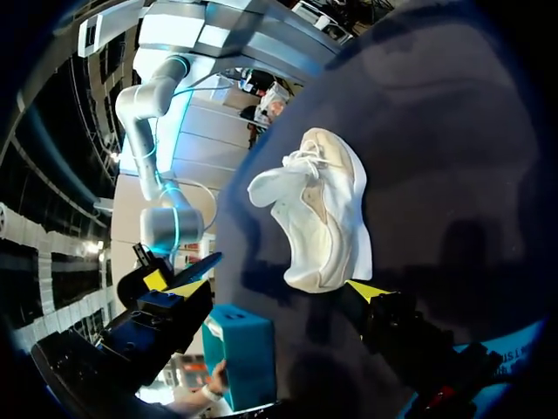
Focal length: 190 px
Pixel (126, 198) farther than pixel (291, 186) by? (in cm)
Approximately 140.3 centimetres.
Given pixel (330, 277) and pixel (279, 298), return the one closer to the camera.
That would be pixel (330, 277).
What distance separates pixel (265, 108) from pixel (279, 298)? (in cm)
About 246.0 centimetres apart.
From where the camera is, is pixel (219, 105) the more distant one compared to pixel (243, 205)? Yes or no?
Yes
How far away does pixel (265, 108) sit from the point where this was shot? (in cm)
Its depth is about 223.8 centimetres.
